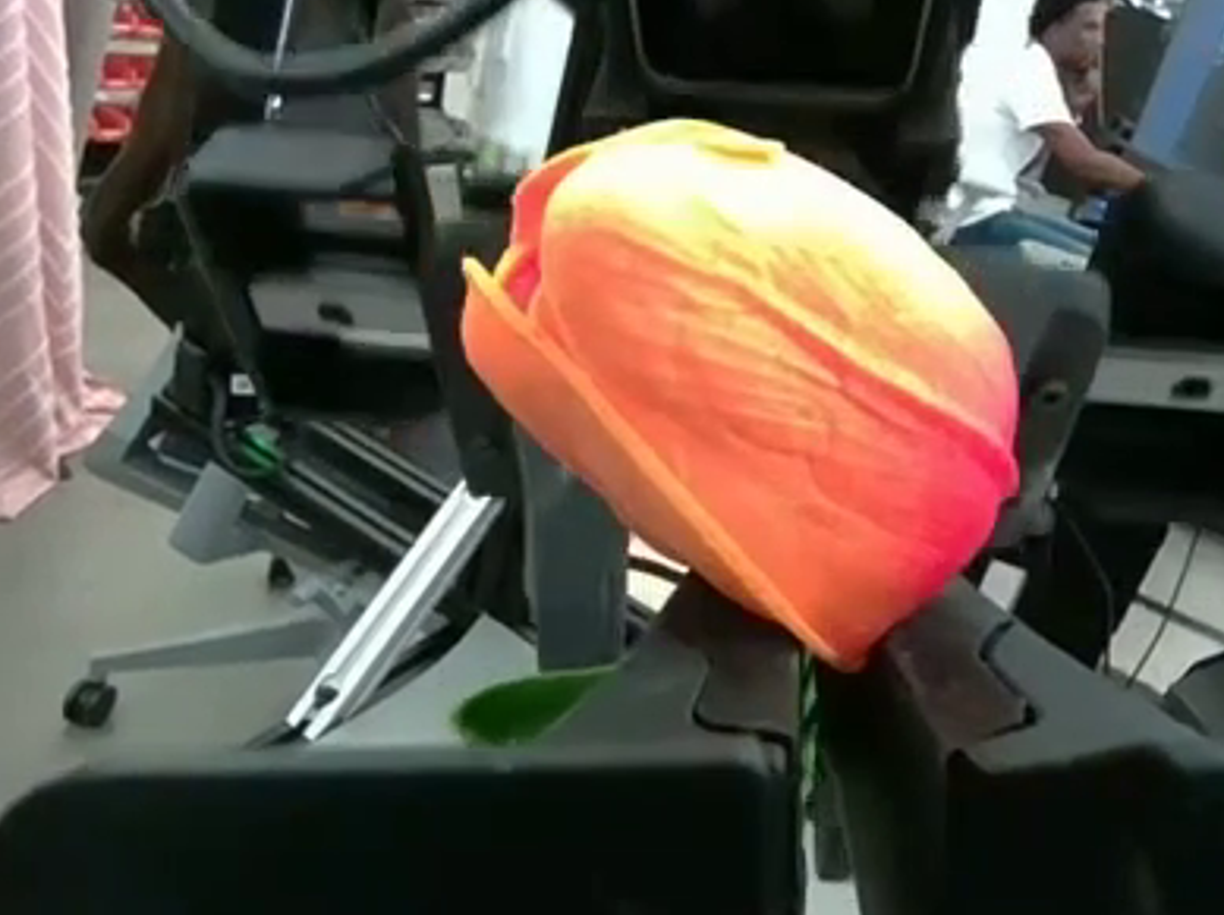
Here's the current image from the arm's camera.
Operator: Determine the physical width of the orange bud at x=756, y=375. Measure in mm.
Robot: Best guess: 33 millimeters.
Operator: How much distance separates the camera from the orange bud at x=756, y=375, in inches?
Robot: About 3.1 inches from the camera.
